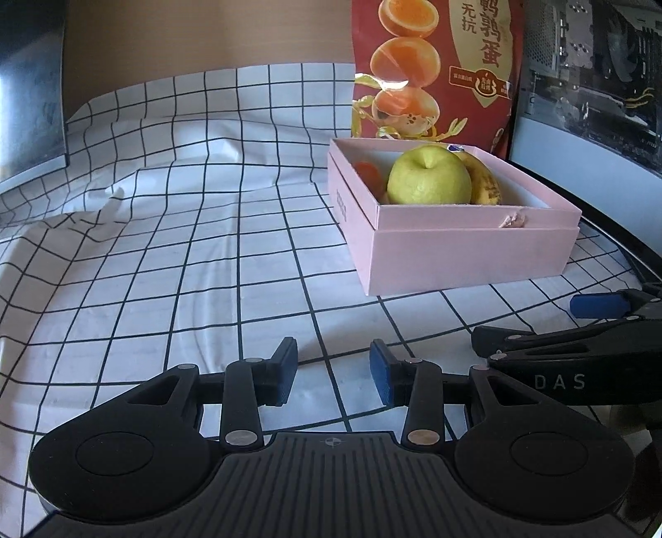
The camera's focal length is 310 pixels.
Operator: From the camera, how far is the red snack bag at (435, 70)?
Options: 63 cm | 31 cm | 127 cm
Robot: 31 cm
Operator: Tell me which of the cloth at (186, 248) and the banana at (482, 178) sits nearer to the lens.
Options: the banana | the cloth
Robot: the banana
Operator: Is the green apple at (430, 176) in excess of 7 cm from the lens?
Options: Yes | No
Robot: Yes
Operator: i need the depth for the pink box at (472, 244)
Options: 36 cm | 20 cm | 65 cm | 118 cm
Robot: 20 cm
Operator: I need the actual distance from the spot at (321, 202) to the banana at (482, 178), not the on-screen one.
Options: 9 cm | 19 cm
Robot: 19 cm
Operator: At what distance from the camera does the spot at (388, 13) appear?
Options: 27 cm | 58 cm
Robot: 27 cm
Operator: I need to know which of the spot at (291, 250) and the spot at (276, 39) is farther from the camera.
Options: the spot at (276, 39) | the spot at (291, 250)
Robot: the spot at (276, 39)
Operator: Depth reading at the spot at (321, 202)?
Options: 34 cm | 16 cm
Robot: 34 cm
